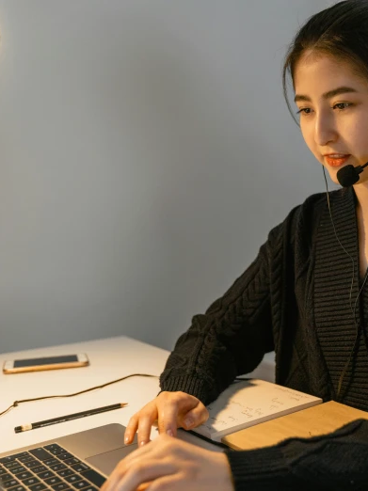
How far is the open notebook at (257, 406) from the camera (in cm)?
77.4
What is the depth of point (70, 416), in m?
0.790
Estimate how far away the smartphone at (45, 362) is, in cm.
108.4
